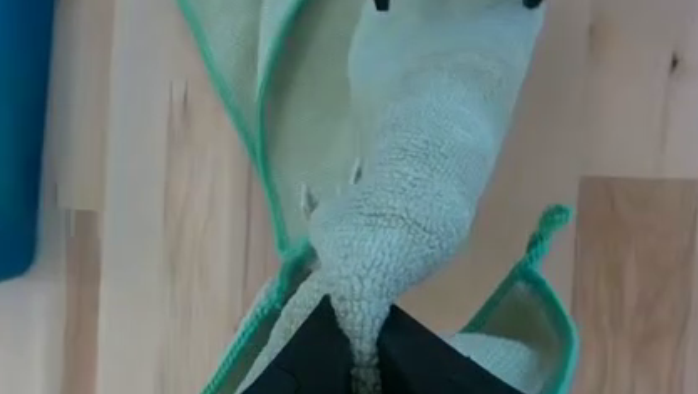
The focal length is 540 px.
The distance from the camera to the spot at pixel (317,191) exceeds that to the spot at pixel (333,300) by 7.5 inches.
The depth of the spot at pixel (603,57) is 10.0 inches.
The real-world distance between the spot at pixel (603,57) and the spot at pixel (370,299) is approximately 8.3 inches.
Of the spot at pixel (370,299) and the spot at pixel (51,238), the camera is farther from the spot at pixel (51,238).
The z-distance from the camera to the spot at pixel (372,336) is 3.4 inches.
